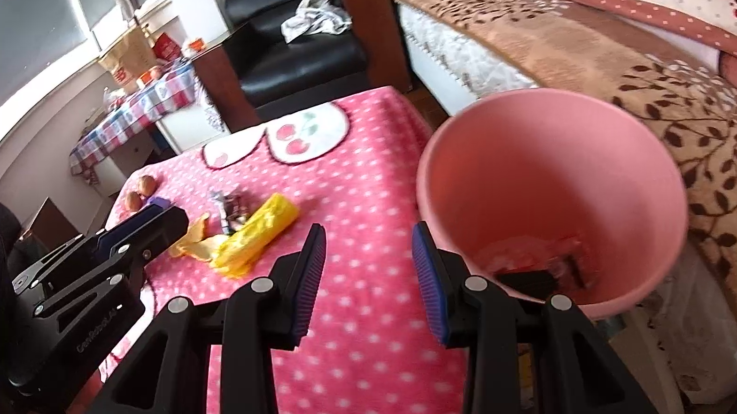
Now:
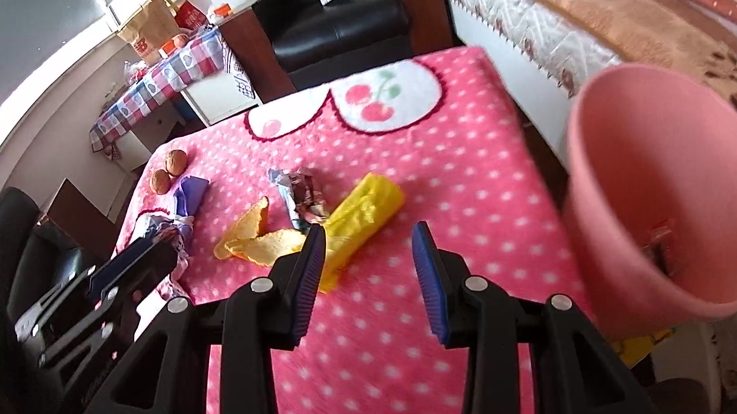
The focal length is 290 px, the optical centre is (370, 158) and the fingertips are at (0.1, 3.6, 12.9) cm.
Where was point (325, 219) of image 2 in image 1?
[243, 226]
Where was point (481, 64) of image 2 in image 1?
[385, 103]
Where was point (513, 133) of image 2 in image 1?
[392, 160]
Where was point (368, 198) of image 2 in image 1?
[270, 210]
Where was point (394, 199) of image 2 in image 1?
[290, 211]
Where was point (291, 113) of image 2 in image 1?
[236, 147]
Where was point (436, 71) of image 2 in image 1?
[347, 111]
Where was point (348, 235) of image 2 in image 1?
[253, 236]
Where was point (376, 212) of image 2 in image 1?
[274, 220]
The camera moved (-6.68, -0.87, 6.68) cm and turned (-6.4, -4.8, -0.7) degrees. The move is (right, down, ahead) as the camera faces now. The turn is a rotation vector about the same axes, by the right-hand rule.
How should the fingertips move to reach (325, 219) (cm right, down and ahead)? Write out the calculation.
Same point in image 1: (243, 226)
Lens distortion: too large to triangulate
Estimated depth: about 20.2 cm
Right of the camera: about -3.2 cm
Down from the camera: about 4.4 cm
From the fingertips = (right, down, depth) - fingertips = (-3.2, 4.4, 20.2) - (0.1, 3.6, 12.9) = (-3.3, 0.8, 7.3) cm
Is that point where the fingertips would close? no
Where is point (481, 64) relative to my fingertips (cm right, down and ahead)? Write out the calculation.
Same point in image 1: (385, 103)
Lens distortion: too large to triangulate
Estimated depth: about 27.3 cm
Right of the camera: about 11.5 cm
Down from the camera: about -9.8 cm
From the fingertips = (right, down, depth) - fingertips = (11.5, -9.8, 27.3) - (0.1, 3.6, 12.9) = (11.4, -13.4, 14.4) cm
Is that point where the fingertips would close? no
